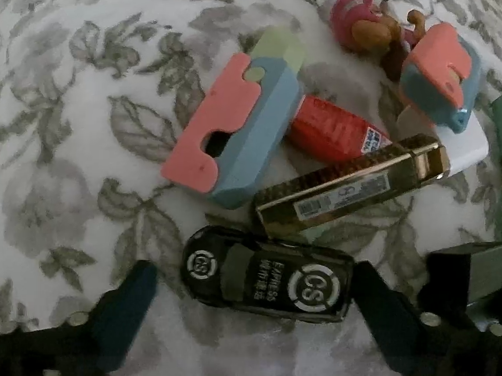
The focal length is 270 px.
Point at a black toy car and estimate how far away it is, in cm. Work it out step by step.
Location: (229, 268)
Edge pixels: (259, 313), (274, 239)
Apparent span = √((274 - 259)² + (313 - 239)²) = 76 px
Actual span ≈ 2.8 cm
Depth = focal length · actual span / apparent span = 270 · 2.8 / 76 = 9.9 cm
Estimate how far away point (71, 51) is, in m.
0.139
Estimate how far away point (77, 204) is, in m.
0.119
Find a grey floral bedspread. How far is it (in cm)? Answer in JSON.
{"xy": [48, 108], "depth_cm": 13.0}
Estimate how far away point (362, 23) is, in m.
0.116
